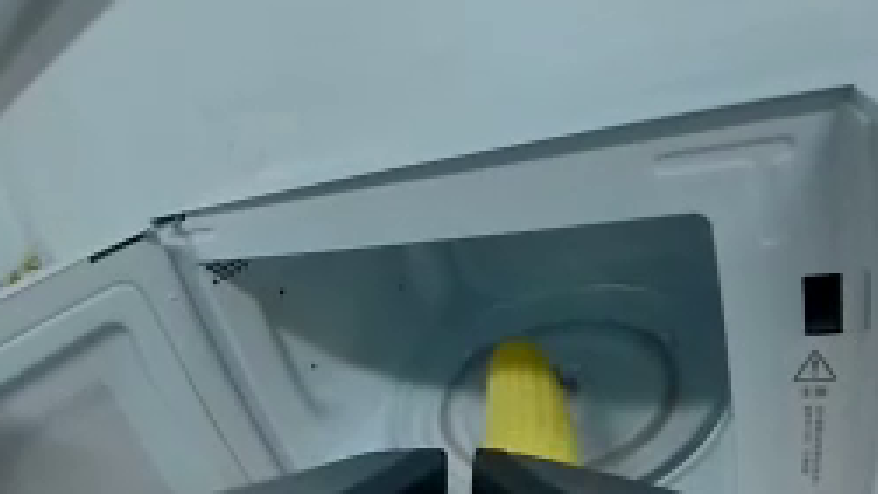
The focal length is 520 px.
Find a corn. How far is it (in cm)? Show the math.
Pixel: (529, 401)
Opposite edges: (483, 398), (567, 404)
Apparent size = √((567 - 483)² + (404 - 398)²) = 84 px
Physical size ≈ 5.1 cm
Depth = focal length × physical size / apparent size = 520 × 5.1 / 84 = 31.6 cm
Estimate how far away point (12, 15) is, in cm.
108.4
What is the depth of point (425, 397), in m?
0.41
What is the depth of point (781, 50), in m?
0.42
